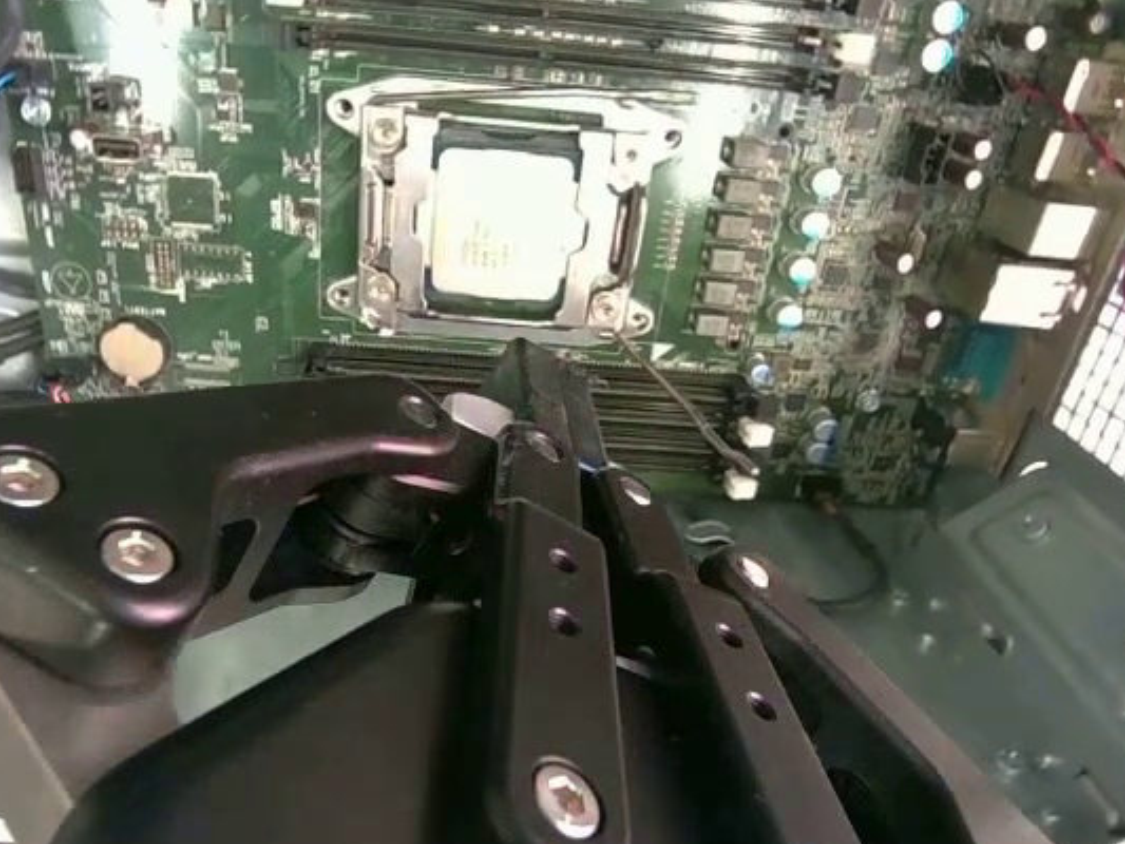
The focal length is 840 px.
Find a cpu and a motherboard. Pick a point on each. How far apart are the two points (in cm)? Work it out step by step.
Cpu: pixel (492, 233), depth ≈ 24.7 cm
Motherboard: pixel (210, 207), depth ≈ 25.2 cm
Difference across the image ≈ 8.6 cm
Depth difference = 25.2 - 24.7 = 0.5 cm
Distance = sqrt(difference across the image^2 + depth difference^2) = sqrt(8.6^2 + 0.5^2) = 8.6 cm
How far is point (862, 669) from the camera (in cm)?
10.7
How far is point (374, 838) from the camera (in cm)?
6.1
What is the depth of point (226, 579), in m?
0.093
